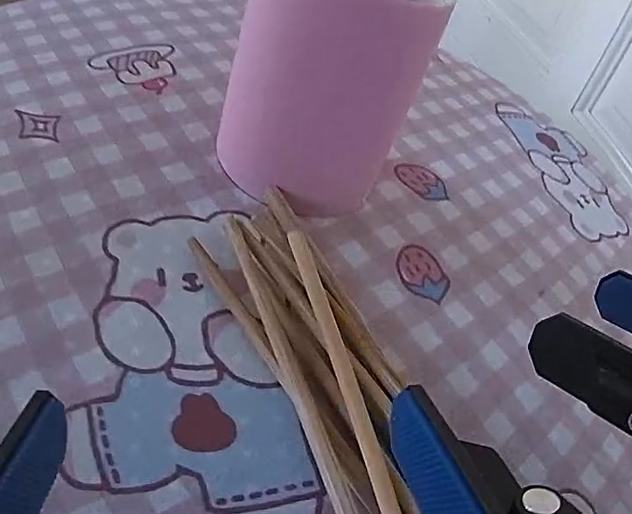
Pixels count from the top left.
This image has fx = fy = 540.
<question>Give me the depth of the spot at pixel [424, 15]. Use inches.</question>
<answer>6.9 inches.</answer>
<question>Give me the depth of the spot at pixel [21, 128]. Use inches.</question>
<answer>8.9 inches.</answer>
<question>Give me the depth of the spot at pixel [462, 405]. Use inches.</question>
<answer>8.0 inches.</answer>
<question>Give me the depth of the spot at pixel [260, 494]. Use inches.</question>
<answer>6.2 inches.</answer>
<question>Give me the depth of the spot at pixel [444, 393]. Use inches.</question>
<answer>8.0 inches.</answer>
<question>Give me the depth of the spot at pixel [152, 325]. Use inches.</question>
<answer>7.2 inches.</answer>
